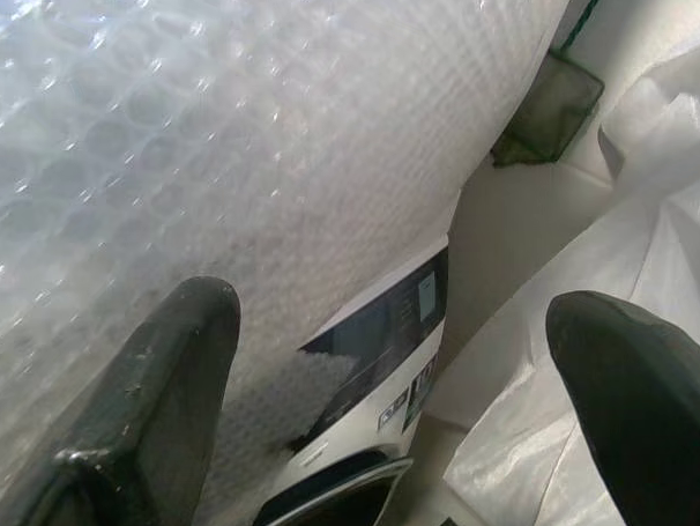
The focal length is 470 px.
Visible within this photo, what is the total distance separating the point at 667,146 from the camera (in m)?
0.38

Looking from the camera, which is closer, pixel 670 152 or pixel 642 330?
pixel 642 330

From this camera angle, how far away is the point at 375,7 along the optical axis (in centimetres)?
12.6

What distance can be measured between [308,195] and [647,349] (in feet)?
0.32

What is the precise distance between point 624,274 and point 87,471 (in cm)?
44.8

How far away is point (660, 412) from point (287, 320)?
0.449ft

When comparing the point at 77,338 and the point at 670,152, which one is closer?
the point at 77,338

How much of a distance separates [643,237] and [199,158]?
1.308 feet

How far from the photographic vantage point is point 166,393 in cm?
6.4

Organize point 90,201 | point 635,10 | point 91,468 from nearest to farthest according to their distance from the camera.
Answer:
point 91,468, point 90,201, point 635,10

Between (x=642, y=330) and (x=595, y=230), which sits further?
(x=595, y=230)

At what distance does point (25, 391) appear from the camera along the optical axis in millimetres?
100

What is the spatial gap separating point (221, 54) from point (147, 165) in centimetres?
2.9

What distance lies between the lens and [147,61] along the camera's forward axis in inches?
3.59

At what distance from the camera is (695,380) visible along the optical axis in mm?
65

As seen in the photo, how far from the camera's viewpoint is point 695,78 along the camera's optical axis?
1.157 ft

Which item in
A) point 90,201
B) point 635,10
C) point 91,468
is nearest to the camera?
point 91,468

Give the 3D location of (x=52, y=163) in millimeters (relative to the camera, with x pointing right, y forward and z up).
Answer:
(-56, 88, 19)

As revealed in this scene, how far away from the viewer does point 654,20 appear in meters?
0.36

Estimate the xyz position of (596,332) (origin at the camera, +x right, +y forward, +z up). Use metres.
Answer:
(0.043, 0.081, -0.012)

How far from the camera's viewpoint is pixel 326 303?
0.752 ft

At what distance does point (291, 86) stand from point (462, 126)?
0.12m

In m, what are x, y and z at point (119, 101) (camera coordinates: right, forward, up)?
(-0.045, 0.091, 0.031)
